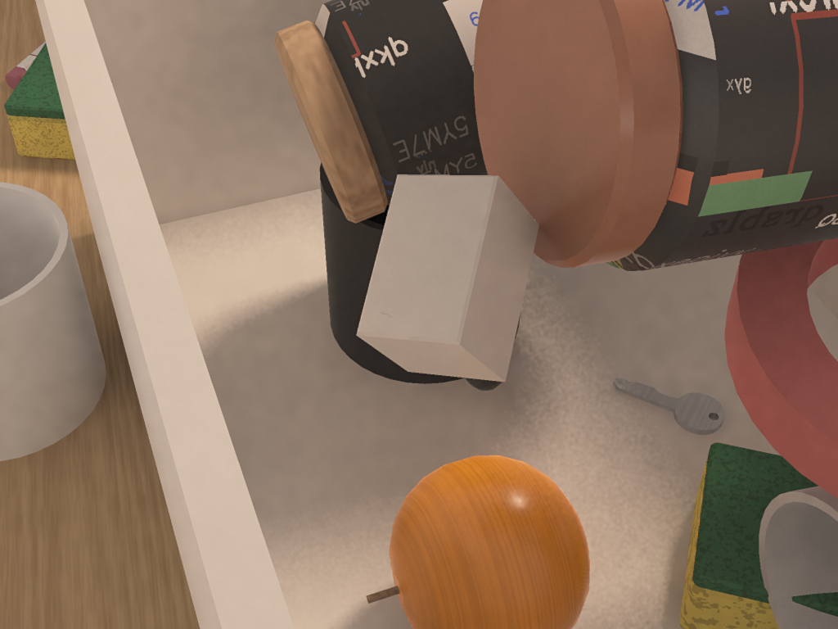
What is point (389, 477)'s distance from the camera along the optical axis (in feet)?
1.408

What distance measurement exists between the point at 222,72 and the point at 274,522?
202mm

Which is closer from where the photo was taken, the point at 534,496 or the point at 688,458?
the point at 534,496

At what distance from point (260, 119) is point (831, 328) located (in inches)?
10.57

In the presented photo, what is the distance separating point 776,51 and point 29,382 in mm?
296

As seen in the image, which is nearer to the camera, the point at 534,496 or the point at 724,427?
the point at 534,496

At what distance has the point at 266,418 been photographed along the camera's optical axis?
45.1cm

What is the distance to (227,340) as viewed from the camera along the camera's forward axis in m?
0.482

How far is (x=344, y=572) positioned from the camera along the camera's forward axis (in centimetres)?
39.9

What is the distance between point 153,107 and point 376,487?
0.197 m

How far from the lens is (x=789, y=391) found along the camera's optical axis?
0.302 m

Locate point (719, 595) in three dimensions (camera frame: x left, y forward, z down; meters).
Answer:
(-0.096, 0.363, 0.090)

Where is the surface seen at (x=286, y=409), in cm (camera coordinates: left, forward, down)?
(5.3, 45.4, 3.8)

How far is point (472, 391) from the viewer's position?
1.513ft

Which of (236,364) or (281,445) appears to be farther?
(236,364)

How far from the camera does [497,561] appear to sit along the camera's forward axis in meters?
0.331

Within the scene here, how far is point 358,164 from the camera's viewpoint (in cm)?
37.1

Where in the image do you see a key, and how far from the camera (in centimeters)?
[683, 408], 45.1 centimeters
